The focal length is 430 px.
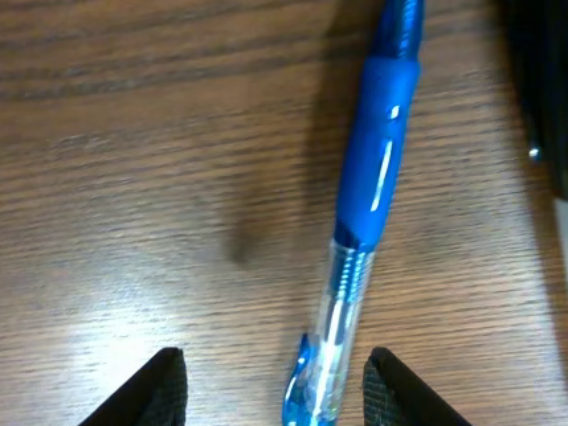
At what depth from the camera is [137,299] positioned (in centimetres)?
11.9

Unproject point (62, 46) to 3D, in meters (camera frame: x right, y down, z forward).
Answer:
(-0.048, -0.036, 0.093)

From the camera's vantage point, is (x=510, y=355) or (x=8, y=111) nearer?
(x=8, y=111)

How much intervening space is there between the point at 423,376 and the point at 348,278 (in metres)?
0.047

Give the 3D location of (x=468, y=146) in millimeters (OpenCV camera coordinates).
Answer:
(42, -15, 98)

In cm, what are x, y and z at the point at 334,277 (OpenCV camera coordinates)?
(1.2, 1.6, 10.6)

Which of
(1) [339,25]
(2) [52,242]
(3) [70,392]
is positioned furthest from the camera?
(3) [70,392]

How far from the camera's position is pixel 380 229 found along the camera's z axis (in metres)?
0.099

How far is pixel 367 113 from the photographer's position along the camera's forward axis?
0.088m

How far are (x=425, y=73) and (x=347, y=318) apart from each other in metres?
0.061

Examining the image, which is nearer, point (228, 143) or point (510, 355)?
point (228, 143)

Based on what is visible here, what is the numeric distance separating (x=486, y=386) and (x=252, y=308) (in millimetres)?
73

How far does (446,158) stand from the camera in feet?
0.327

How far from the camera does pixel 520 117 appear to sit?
0.311 feet

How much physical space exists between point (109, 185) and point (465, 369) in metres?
0.111

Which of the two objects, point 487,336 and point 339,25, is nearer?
point 339,25

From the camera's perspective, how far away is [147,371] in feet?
0.261

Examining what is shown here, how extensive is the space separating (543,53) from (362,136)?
3.9 cm

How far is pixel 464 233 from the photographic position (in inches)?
4.21

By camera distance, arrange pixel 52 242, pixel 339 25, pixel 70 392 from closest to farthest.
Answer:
pixel 339 25 < pixel 52 242 < pixel 70 392

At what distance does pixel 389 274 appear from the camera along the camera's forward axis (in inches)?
4.42

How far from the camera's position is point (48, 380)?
13.3 centimetres

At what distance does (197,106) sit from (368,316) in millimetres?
71
